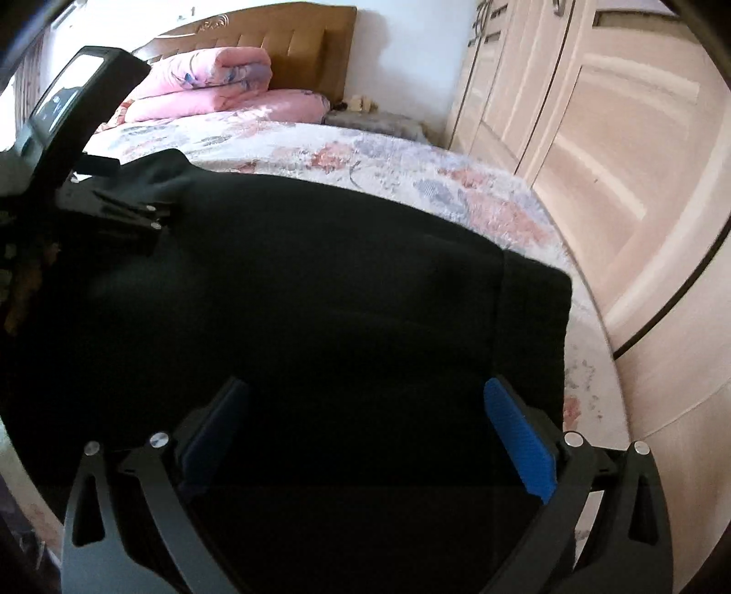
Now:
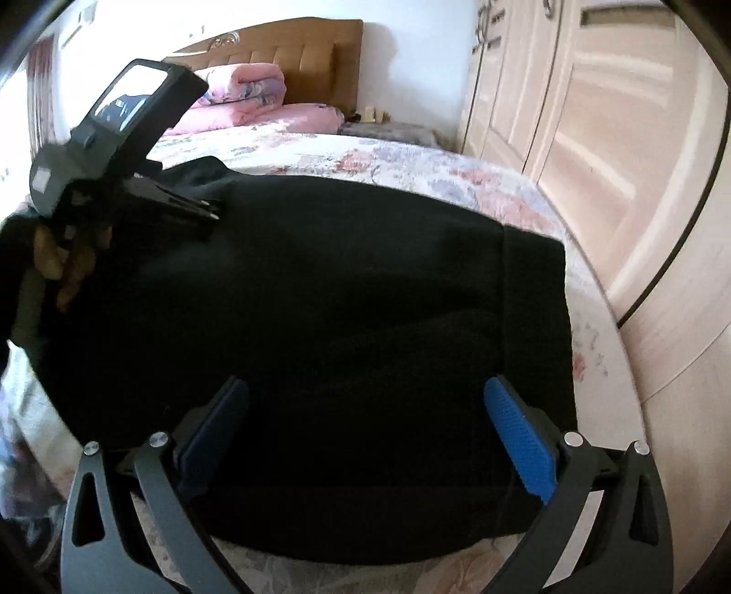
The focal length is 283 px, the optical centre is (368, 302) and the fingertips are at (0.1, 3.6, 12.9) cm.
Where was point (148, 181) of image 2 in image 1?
[86, 186]
